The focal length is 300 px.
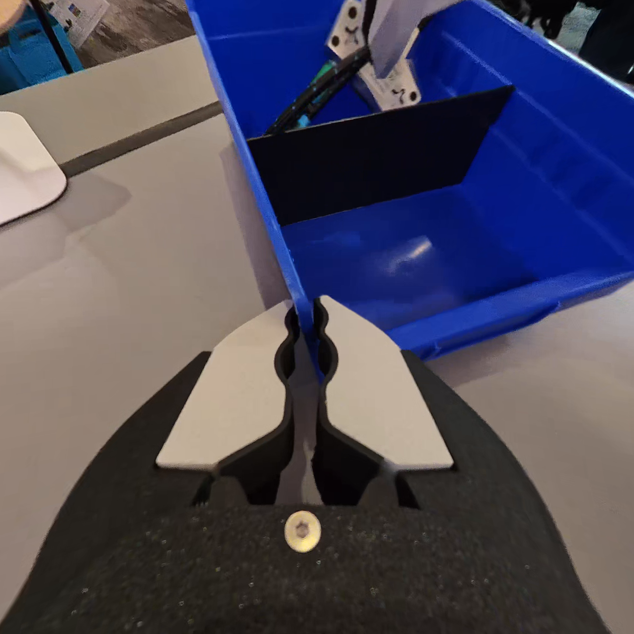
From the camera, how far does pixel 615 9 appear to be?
1.20 m

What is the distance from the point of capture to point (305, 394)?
18.7cm

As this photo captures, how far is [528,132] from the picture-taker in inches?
8.48

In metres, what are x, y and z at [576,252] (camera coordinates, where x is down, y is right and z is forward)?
(-0.043, 0.171, 0.203)

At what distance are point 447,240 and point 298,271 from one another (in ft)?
0.41

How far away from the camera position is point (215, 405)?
0.07 metres

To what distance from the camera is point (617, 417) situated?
7.55 inches

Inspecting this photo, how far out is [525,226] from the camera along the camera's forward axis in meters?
0.23

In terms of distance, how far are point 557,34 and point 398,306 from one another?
2158mm

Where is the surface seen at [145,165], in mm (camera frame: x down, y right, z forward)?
(-145, -164, 282)

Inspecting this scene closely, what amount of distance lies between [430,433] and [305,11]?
1.089 ft

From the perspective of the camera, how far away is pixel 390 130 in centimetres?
20.9

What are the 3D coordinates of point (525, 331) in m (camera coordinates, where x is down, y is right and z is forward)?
(0.011, 0.149, 0.218)

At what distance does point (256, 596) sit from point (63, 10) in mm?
2396

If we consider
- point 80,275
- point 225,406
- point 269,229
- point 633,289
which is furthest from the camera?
point 633,289

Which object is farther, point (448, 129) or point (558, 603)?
point (448, 129)

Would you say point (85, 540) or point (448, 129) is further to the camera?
point (448, 129)

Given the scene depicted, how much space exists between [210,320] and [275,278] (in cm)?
5.8

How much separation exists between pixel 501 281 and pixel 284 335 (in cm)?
20.3

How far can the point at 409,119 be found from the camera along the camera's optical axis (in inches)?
8.12

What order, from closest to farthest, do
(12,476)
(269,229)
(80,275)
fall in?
(269,229)
(12,476)
(80,275)

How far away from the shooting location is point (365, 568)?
44mm

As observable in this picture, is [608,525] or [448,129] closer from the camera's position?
[608,525]
